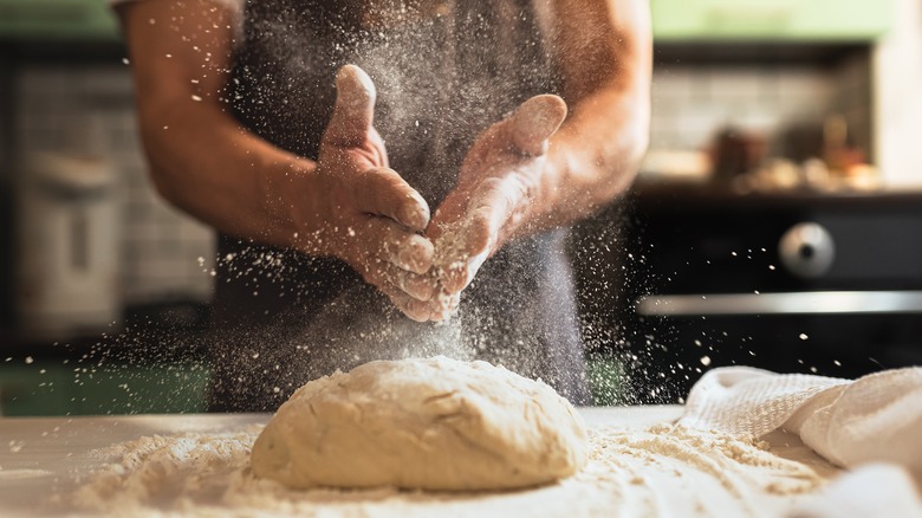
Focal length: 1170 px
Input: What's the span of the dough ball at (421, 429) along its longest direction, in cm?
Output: 24.0 cm
